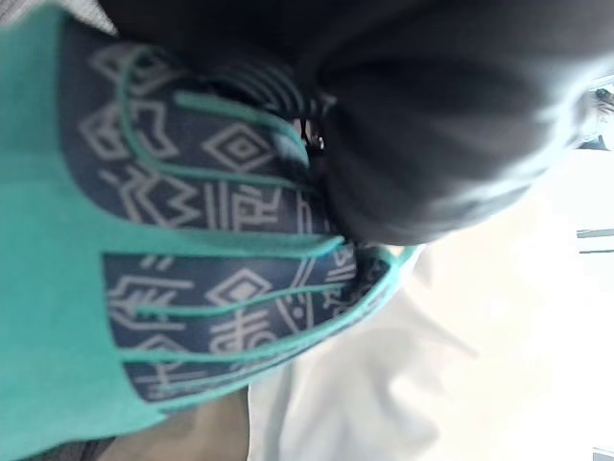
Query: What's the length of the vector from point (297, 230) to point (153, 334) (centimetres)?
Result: Approx. 3.7 centimeters.
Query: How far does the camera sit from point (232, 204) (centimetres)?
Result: Approx. 6.1 centimeters.
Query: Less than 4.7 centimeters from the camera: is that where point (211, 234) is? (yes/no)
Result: No.
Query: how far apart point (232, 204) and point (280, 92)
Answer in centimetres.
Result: Approx. 2.6 centimeters.
